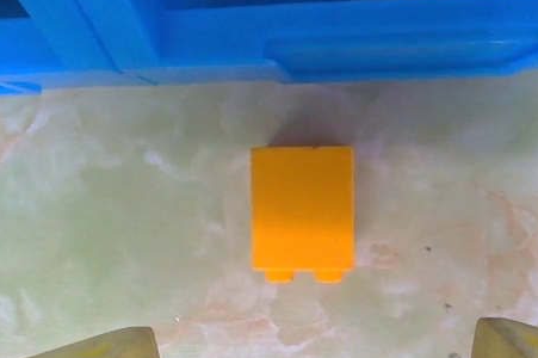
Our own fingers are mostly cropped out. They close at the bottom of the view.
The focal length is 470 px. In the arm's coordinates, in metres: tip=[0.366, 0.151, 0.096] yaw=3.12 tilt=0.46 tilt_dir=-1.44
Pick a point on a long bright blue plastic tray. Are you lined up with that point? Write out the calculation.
Long bright blue plastic tray: at (399, 42)
Going straight down, the gripper lands at: (327, 283)
Gap right in the image ≈ 0.022 m
Gap up in the image ≈ 0.066 m
Image right, in the arm's axes = (cos(yaw), sin(yaw)) = (cos(3.12), sin(3.12)) = (-1.000, 0.022)
Image up, in the arm's axes = (-sin(yaw), cos(yaw)) = (-0.022, -1.000)
Move = gap right · image right + gap up · image up = 0.022 · (-1.000, 0.022) + 0.066 · (-0.022, -1.000) = (-0.023, -0.066) m
New position = tip + move = (0.366, 0.151) + (-0.023, -0.066) = (0.343, 0.085) m
Distance to move = √((-0.023)² + (-0.066)²) = 0.070 m
Lined up (within 0.02 m)? 0.070 ≥ 0.02, so no
